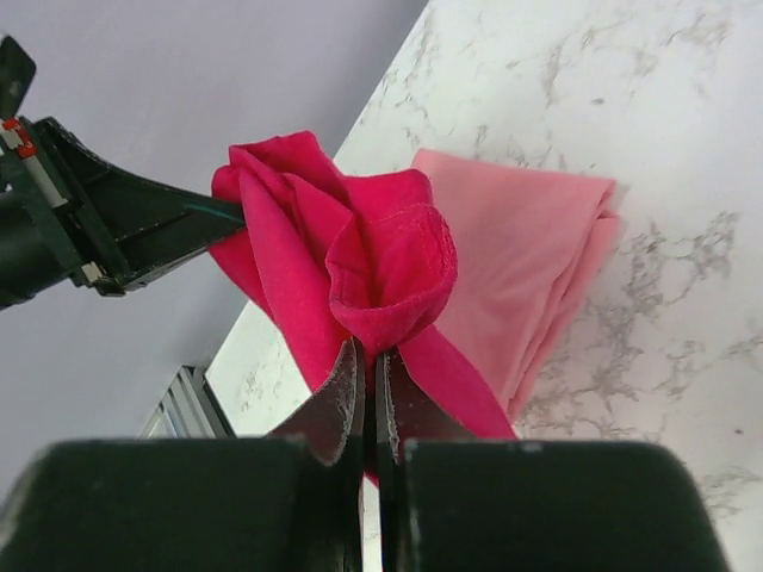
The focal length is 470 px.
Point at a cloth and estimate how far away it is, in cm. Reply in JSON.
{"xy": [342, 256], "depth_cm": 16.8}
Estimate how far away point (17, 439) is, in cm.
63.2
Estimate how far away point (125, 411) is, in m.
0.716
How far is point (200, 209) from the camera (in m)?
0.288
